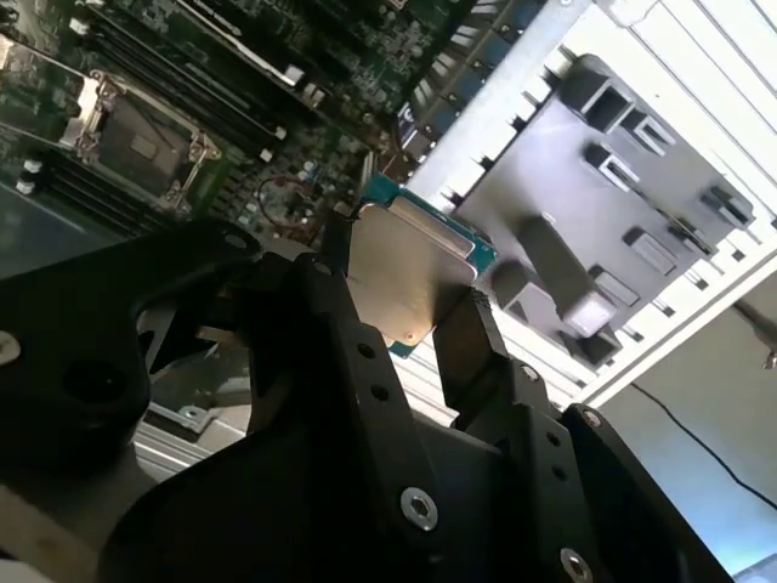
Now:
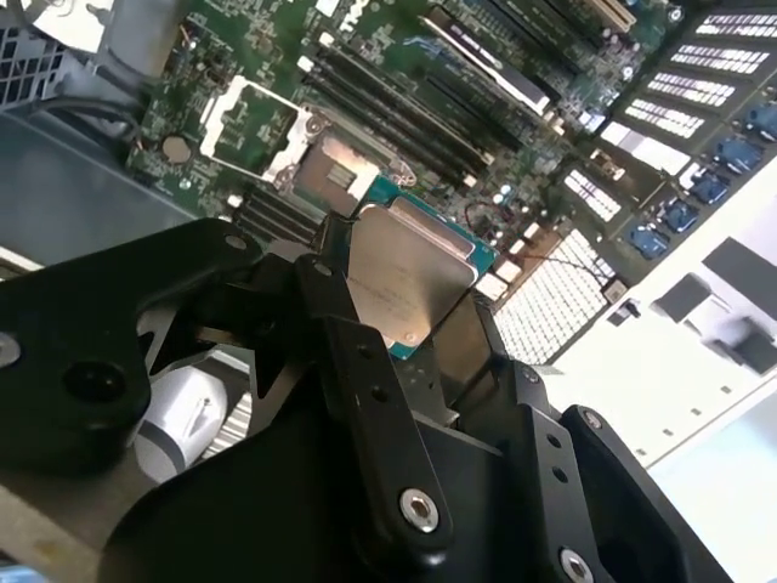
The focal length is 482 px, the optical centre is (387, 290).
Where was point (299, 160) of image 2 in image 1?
[96, 129]
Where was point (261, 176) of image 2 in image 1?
[57, 143]
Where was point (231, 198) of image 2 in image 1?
[26, 163]
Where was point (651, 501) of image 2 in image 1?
on the gripper
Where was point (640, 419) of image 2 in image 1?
hidden
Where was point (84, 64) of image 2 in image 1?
out of view
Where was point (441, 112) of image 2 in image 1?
[236, 85]
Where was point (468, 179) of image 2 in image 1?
[263, 154]
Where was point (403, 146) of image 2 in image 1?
[202, 118]
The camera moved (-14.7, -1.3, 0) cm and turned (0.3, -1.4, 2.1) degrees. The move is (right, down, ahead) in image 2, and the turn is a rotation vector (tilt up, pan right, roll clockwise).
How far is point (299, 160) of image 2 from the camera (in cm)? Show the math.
Same point in image 1: (96, 129)
Lens distortion: small
With the camera's turn undone = (96, 129) rotated by (-0.3, 1.4, -2.1) degrees = (107, 144)
Disparity in x = 107 - 299 = -192 px
Pixels from centre = 107 - 387 = -280 px
Depth = (focal length * move right - pixels from centre * move ahead) / disparity = (482 * (-14.7) - (-280) * 0) / (-192) = (-7085.4 - 0) / (-192) = -7085.4 / (-192) = 36.9 cm
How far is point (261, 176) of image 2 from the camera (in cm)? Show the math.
Same point in image 1: (57, 143)
Lens distortion: small
With the camera's turn undone = (57, 143) rotated by (-0.3, 1.4, -2.1) degrees = (70, 160)
Disparity in x = 70 - 261 = -191 px
Pixels from centre = 70 - 387 = -317 px
Depth = (focal length * move right - pixels from centre * move ahead) / disparity = (482 * (-14.7) - (-317) * 0) / (-191) = (-7085.4 - 0) / (-191) = -7085.4 / (-191) = 37.1 cm
